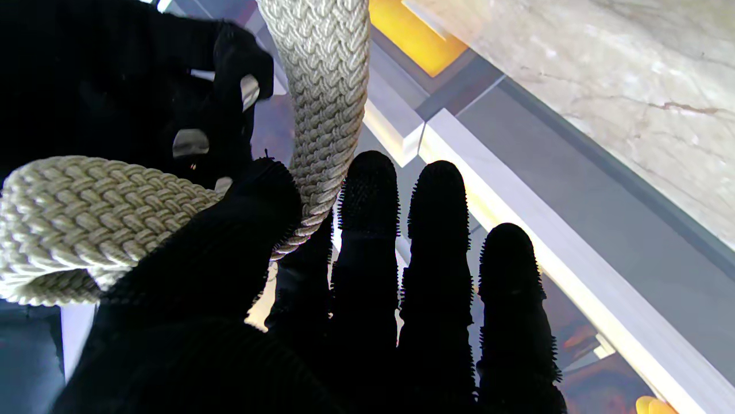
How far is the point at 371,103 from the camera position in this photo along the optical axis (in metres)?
0.50

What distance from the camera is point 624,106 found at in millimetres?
256

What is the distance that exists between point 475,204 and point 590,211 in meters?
0.12

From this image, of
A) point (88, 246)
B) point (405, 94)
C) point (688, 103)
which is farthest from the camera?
point (405, 94)

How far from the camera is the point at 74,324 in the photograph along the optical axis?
0.79 meters

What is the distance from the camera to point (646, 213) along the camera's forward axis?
323mm

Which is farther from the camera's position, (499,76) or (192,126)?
(499,76)

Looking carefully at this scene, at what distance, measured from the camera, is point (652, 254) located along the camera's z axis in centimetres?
31.2

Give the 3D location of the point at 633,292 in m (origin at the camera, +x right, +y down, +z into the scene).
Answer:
(0.274, 0.074, 0.310)

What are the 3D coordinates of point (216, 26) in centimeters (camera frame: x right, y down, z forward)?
(-5.9, -7.9, 12.9)

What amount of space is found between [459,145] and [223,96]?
0.36 m

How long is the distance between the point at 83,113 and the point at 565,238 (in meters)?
0.41

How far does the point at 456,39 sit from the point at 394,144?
0.595 feet

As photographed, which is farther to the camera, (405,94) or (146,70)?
(405,94)

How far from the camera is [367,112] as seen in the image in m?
0.50

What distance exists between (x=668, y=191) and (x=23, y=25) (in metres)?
0.47

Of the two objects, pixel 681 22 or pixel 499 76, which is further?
pixel 499 76

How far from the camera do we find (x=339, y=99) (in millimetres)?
92

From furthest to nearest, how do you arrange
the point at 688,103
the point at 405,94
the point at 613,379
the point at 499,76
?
the point at 405,94
the point at 499,76
the point at 613,379
the point at 688,103

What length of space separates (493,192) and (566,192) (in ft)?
0.25

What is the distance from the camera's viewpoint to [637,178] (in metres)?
0.33

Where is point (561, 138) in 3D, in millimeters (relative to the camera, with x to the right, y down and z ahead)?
(243, -95, 375)

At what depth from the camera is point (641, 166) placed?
311mm
